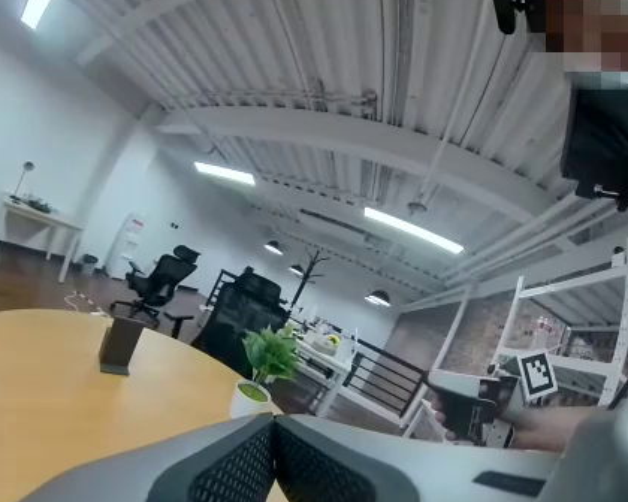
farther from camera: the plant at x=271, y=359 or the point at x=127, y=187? the point at x=127, y=187
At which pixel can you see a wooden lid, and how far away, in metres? This image doesn't seem to have a wooden lid in it.
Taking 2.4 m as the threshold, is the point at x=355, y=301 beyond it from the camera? yes
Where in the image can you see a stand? x=118, y=342
